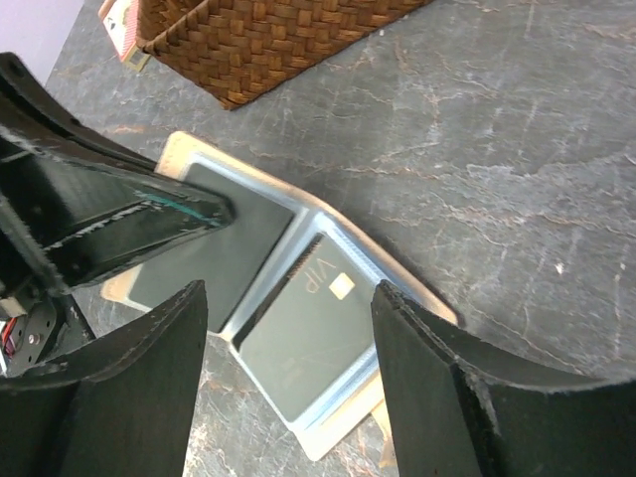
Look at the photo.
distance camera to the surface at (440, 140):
8.6 in
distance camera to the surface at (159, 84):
15.2 in
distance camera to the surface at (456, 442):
2.9 in
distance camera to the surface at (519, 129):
7.8 in
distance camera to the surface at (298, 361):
8.5 in
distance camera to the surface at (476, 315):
7.5 in
